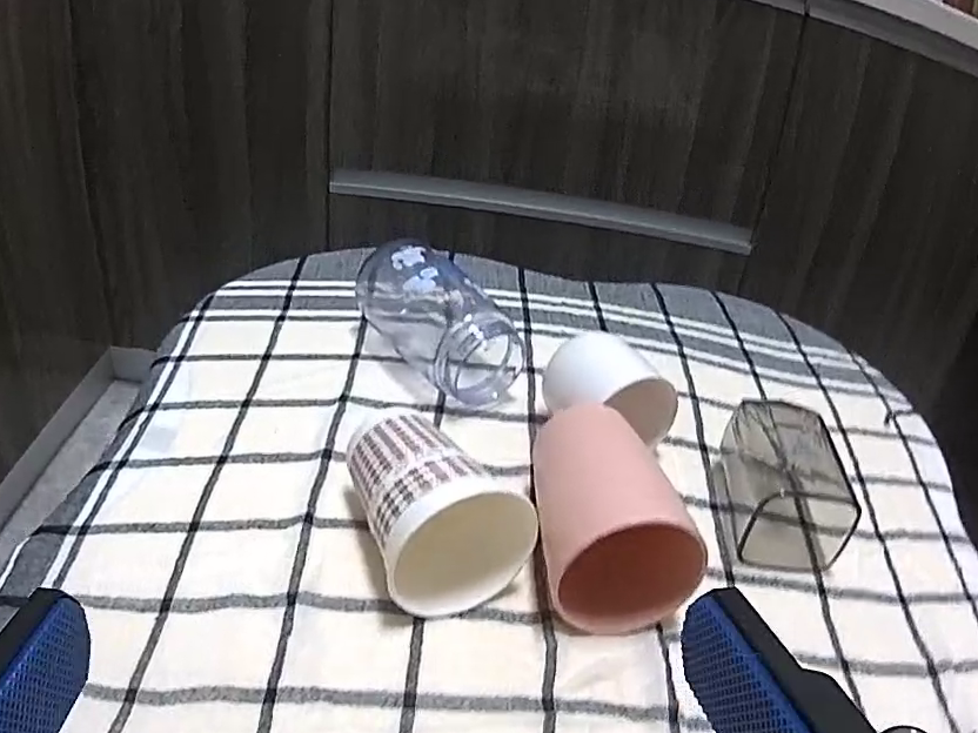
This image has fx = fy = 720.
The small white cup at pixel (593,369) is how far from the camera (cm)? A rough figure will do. From where the picture was taken, the small white cup at pixel (593,369) is about 41cm away.
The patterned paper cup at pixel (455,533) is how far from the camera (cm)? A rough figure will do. From where the picture was taken, the patterned paper cup at pixel (455,533) is about 31cm away.
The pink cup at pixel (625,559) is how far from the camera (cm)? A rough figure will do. From where the picture was taken, the pink cup at pixel (625,559) is about 34cm away.
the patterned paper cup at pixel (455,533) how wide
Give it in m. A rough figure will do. Width-wise, the patterned paper cup at pixel (455,533) comes in at 0.06m.
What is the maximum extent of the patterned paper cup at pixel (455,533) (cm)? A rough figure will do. Taking its longest dimension, the patterned paper cup at pixel (455,533) measures about 10cm.
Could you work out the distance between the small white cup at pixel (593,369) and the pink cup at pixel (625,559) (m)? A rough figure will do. The real-world distance between the small white cup at pixel (593,369) and the pink cup at pixel (625,559) is approximately 0.12m.
